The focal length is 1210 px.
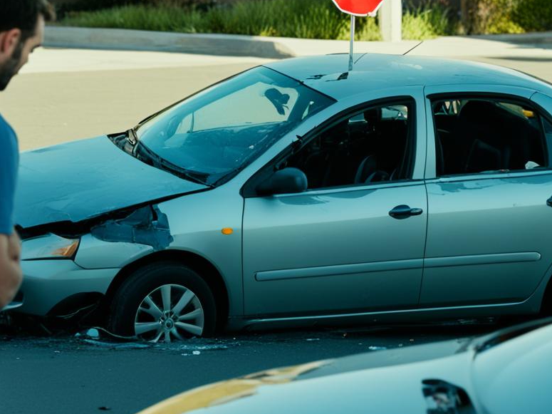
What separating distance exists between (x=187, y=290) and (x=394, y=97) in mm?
1590

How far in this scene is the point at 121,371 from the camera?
6131mm

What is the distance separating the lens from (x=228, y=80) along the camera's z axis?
787 centimetres

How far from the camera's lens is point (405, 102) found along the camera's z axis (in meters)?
6.81

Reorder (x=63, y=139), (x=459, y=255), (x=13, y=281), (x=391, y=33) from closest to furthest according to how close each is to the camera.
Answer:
(x=13, y=281) < (x=459, y=255) < (x=63, y=139) < (x=391, y=33)

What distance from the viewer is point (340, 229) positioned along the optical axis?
6.54 m

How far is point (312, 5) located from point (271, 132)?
74.3 feet

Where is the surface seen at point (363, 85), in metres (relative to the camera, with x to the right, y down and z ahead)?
(0.50, -0.69, 6.90)

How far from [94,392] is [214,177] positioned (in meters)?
1.40

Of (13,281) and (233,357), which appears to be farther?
(233,357)

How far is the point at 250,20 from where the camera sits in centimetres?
2884

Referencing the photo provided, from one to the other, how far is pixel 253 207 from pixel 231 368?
34.3 inches

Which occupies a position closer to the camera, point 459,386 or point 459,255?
point 459,386

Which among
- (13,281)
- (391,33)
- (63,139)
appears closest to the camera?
(13,281)

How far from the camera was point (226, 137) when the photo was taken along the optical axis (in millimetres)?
7056

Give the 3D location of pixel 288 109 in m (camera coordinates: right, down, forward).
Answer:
(0.07, -0.56, 6.99)

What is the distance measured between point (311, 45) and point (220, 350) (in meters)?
20.0

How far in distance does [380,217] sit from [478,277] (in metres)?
0.70

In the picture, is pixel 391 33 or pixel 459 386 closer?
pixel 459 386

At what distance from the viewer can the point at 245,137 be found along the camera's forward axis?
273 inches

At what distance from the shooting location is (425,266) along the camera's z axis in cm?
672

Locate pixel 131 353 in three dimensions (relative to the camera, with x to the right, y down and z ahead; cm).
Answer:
(-76, 77, 636)

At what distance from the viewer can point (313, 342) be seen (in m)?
6.89
